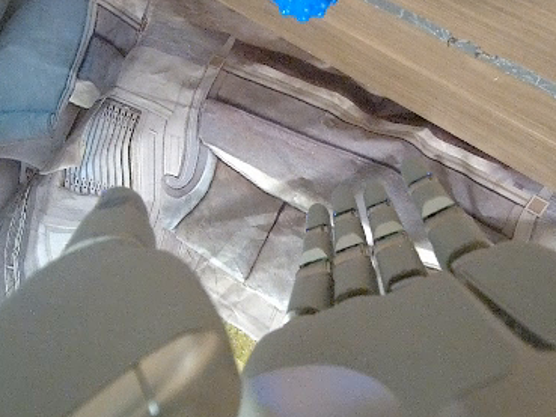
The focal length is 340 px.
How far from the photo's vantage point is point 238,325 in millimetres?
568

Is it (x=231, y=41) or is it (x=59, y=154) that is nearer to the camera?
(x=231, y=41)

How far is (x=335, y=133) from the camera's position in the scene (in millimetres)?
551

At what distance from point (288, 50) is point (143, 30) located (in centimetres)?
29.1

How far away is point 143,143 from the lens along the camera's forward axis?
0.65m

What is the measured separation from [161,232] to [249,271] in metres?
0.22

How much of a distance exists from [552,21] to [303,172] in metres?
0.42

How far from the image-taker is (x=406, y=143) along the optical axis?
53.5cm

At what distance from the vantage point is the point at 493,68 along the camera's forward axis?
26.8cm

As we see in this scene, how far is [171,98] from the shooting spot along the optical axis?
2.066 ft

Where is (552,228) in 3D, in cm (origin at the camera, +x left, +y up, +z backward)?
(-42.9, -2.8, -47.3)

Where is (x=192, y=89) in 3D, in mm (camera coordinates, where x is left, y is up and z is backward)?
(143, 188, -617)

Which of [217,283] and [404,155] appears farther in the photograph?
[217,283]

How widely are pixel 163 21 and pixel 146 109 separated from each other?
162 mm

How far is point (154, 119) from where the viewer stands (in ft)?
2.10

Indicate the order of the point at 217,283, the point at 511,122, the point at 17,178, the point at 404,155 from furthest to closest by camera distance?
the point at 17,178 → the point at 217,283 → the point at 404,155 → the point at 511,122

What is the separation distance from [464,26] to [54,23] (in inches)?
32.33

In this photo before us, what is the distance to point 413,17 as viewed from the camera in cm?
28.1

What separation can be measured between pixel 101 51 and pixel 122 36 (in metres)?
0.06

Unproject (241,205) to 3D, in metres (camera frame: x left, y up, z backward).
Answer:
(0.061, 0.004, -0.630)

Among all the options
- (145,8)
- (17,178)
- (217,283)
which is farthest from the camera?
(17,178)

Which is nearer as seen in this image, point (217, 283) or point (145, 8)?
point (217, 283)

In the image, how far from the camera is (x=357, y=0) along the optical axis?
317 millimetres
